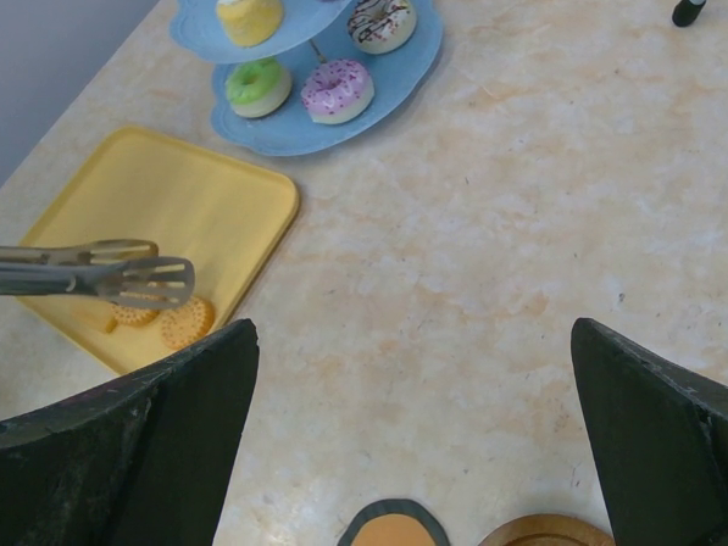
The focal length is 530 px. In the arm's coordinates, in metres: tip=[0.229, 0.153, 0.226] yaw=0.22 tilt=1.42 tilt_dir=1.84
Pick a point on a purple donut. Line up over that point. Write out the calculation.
Purple donut: at (337, 88)
Going straight down, the gripper lands at: (522, 462)
Error right in the picture ≈ -0.135 m
Error up in the picture ≈ 0.325 m
Picture right, in the arm's axes = (cos(yaw), sin(yaw)) = (cos(0.22), sin(0.22)) = (0.976, 0.218)
Picture up, in the arm's axes = (-sin(yaw), cos(yaw)) = (-0.218, 0.976)
Move = error right × picture right + error up × picture up = -0.135 × (0.976, 0.218) + 0.325 × (-0.218, 0.976) = (-0.203, 0.288) m
Target = tip + move = (0.229, 0.153) + (-0.203, 0.288) = (0.026, 0.441) m
Length of the move = √((-0.203)² + 0.288²) = 0.352 m
Already lined up (within 0.02 m)? 0.352 ≥ 0.02, so no
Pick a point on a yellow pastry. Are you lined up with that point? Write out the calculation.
Yellow pastry: at (249, 14)
Going straight down, the gripper lands at: (522, 462)
Error right in the picture ≈ -0.177 m
Error up in the picture ≈ 0.337 m
Picture right, in the arm's axes = (cos(yaw), sin(yaw)) = (cos(0.22), sin(0.22)) = (0.976, 0.218)
Picture up, in the arm's axes = (-sin(yaw), cos(yaw)) = (-0.218, 0.976)
Move = error right × picture right + error up × picture up = -0.177 × (0.976, 0.218) + 0.337 × (-0.218, 0.976) = (-0.246, 0.290) m
Target = tip + move = (0.229, 0.153) + (-0.246, 0.290) = (-0.017, 0.443) m
Length of the move = √((-0.246)² + 0.290²) = 0.380 m
Lined up (within 0.02 m)? 0.380 ≥ 0.02, so no
